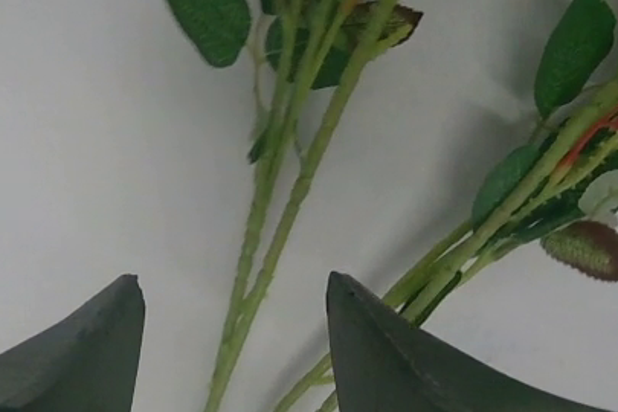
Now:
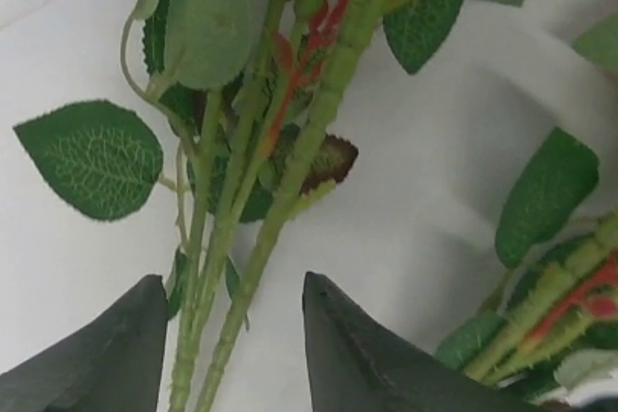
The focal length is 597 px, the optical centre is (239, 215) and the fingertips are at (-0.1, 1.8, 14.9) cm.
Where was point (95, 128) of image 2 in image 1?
out of view
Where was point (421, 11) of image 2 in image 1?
out of view
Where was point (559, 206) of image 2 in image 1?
[582, 63]
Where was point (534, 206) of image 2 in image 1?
[565, 56]
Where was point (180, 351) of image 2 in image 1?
[256, 200]
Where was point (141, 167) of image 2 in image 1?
[235, 27]
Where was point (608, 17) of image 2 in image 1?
out of view
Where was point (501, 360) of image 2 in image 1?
[535, 190]
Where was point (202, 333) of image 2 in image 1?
[274, 186]
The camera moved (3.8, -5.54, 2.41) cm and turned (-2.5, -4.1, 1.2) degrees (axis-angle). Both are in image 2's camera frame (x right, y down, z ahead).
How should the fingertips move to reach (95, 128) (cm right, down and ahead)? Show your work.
In image 1: out of view, so can't triangulate
Depth ≈ 15.3 cm
Right of the camera = (x − centre x) × depth / focal length = (95 − 239) × 15.3 / 597 = -3.7 cm
Down from the camera = (y − centre y) × depth / focal length = (128 − 215) × 15.3 / 597 = -2.2 cm
Offset = (right, down, depth) − fingertips = (-3.7, -2.2, 15.3) − (-0.1, 1.8, 14.9) = (-3.6, -4.0, 0.4) cm
Between the fingers? no
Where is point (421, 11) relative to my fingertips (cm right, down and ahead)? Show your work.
In image 1: out of view, so can't triangulate
Depth ≈ 14.5 cm
Right of the camera = (x − centre x) × depth / focal length = (421 − 239) × 14.5 / 597 = 4.4 cm
Down from the camera = (y − centre y) × depth / focal length = (11 − 215) × 14.5 / 597 = -5.0 cm
Offset = (right, down, depth) − fingertips = (4.4, -5.0, 14.5) − (-0.1, 1.8, 14.9) = (4.5, -6.8, -0.4) cm
Between the fingers? no
